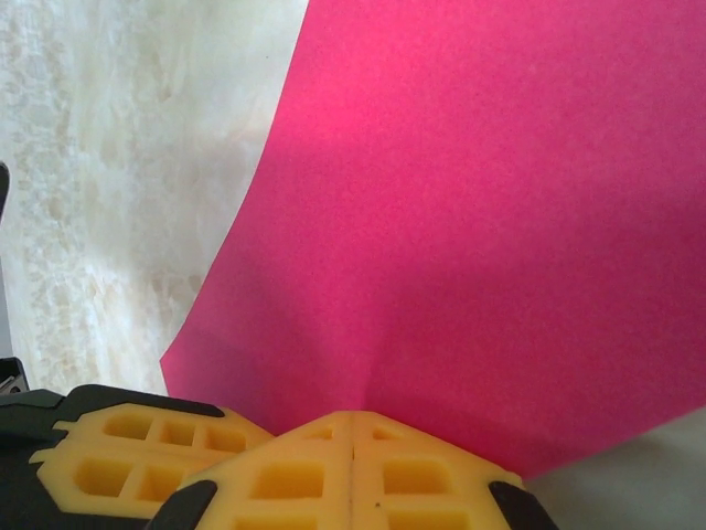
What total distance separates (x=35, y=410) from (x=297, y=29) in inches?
4.35

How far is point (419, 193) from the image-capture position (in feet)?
0.270

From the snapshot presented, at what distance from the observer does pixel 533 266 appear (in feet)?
0.226

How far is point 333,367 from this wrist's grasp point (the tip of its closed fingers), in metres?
0.017

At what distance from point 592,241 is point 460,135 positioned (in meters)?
0.028

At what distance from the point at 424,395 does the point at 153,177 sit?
5.41 inches

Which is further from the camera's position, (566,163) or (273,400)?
(273,400)

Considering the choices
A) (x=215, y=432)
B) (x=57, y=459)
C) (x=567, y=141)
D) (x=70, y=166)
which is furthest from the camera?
(x=70, y=166)

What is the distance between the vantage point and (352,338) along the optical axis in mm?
98

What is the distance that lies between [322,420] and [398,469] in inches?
0.78

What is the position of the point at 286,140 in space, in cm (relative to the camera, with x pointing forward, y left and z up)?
(10.9, 1.7, 3.3)

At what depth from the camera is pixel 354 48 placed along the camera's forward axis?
3.58 inches

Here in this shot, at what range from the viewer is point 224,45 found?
12.5 centimetres

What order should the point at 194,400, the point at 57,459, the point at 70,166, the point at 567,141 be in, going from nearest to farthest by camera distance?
the point at 567,141 → the point at 57,459 → the point at 194,400 → the point at 70,166

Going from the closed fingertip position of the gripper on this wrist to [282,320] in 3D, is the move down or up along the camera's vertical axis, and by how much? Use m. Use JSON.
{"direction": "up", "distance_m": 0.022}

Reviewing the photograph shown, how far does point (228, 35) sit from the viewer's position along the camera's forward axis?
122mm

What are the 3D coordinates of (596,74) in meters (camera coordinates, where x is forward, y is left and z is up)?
(0.061, -0.035, 0.028)

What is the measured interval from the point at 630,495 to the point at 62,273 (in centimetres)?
32.5

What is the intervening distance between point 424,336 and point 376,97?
49mm

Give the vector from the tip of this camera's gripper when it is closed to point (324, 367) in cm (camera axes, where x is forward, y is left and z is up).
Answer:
(1.2, 0.8, 1.2)

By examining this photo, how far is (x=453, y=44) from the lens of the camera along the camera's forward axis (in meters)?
0.076

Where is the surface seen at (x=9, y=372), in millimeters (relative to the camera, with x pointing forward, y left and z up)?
(129, 103, -31)

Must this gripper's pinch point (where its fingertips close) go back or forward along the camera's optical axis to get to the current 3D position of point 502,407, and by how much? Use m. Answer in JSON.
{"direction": "back", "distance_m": 0.019}

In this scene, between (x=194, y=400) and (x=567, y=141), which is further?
(x=194, y=400)

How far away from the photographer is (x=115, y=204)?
0.661 ft

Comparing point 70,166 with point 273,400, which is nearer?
point 273,400

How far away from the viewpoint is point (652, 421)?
0.200ft
